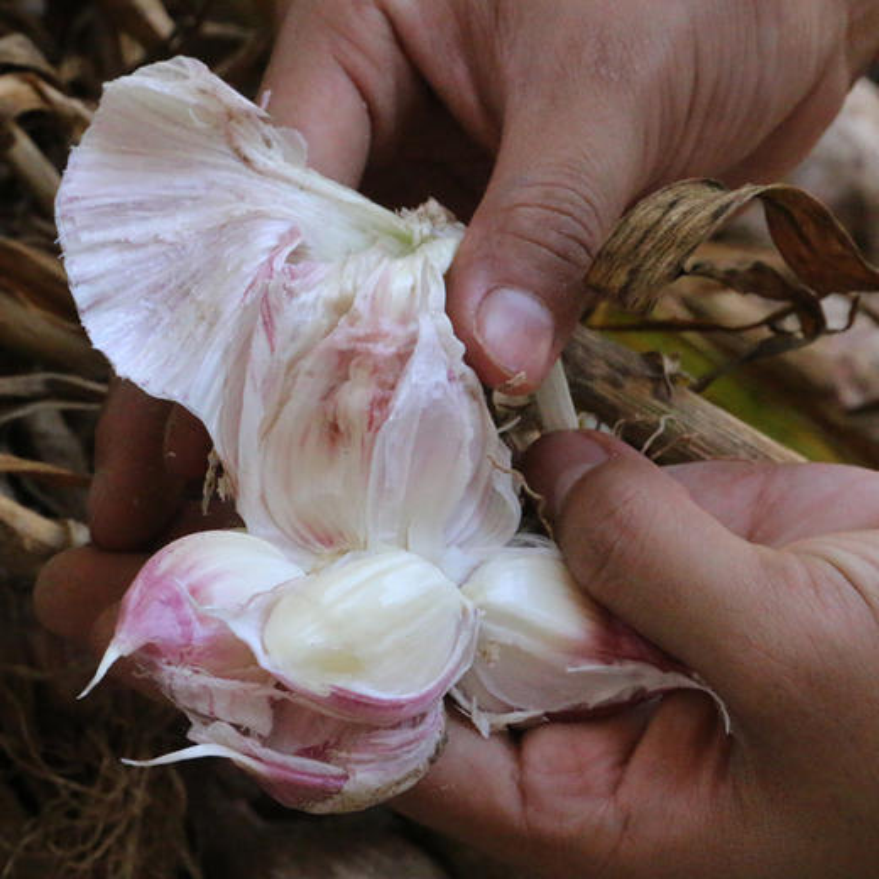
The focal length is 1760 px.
Measured from the camera, the pink-tinged garlic clove near column 323, row 756 is 11.4 inches away.
The length of the pink-tinged garlic clove near column 323, row 756 is about 1.9 inches.
